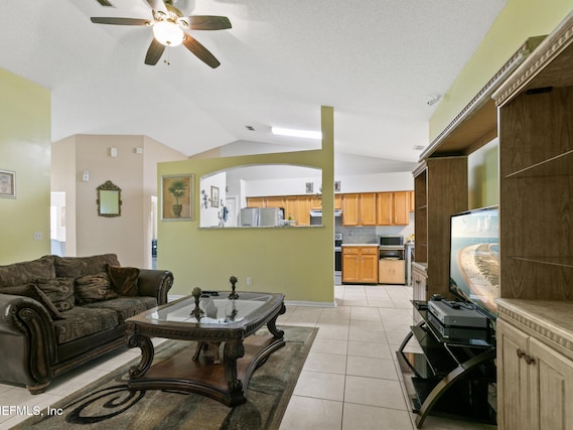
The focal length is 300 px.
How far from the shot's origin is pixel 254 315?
2.30 metres

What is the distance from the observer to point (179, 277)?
520 centimetres

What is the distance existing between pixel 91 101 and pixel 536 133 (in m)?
5.68

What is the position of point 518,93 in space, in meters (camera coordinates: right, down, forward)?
(1.03, -0.54, 1.36)

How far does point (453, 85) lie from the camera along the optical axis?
326 cm

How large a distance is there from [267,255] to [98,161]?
13.4 feet

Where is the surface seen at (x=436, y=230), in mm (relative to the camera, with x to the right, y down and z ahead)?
(1441, 147, 2927)

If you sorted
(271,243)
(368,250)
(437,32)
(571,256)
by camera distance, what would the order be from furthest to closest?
(368,250) → (271,243) → (437,32) → (571,256)

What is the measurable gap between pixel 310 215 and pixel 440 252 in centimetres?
452

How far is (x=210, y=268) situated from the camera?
16.6ft

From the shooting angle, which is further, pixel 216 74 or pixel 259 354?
pixel 216 74

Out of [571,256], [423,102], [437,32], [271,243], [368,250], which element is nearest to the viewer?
[571,256]

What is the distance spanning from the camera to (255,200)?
7.92m

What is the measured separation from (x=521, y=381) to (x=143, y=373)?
2275 mm

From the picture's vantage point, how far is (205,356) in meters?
2.47

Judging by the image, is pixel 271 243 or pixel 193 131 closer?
pixel 271 243

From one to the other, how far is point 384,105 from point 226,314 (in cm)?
330

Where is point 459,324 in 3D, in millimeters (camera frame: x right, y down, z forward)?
(1122, 715, 1979)

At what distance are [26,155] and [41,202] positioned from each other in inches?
25.8

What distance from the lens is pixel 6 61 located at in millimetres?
3421

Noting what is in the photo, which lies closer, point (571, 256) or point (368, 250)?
point (571, 256)

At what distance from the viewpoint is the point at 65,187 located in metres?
5.82

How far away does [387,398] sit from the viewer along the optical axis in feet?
6.92
